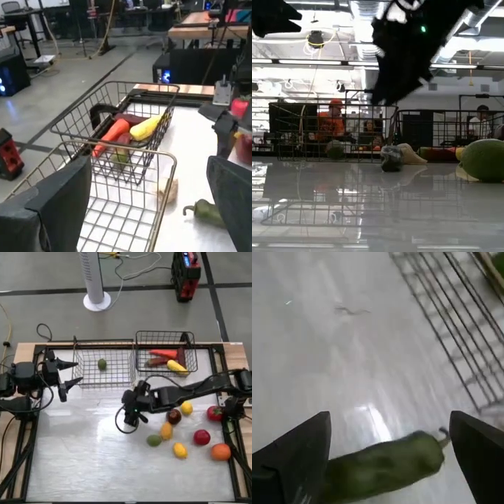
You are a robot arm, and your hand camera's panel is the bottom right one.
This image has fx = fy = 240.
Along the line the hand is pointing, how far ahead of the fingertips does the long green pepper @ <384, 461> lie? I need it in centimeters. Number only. 5.4
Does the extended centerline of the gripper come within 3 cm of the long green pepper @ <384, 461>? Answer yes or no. no
